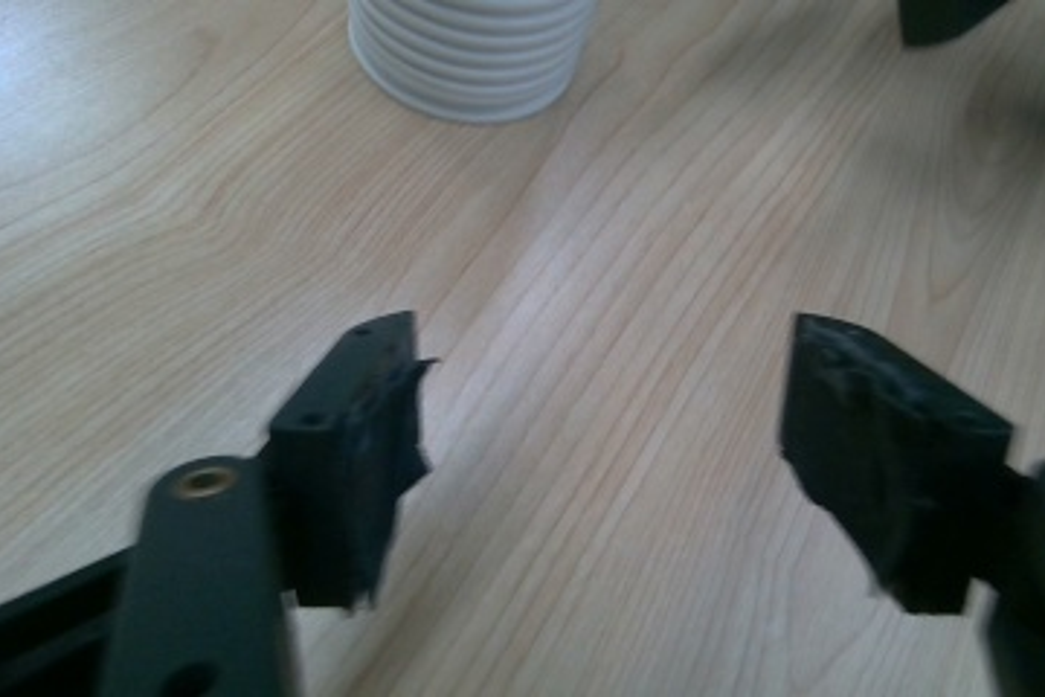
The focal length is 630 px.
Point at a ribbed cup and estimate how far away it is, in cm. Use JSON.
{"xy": [468, 56], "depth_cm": 16.9}
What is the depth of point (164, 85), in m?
0.17
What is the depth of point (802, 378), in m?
0.09
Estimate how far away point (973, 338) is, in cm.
19.0
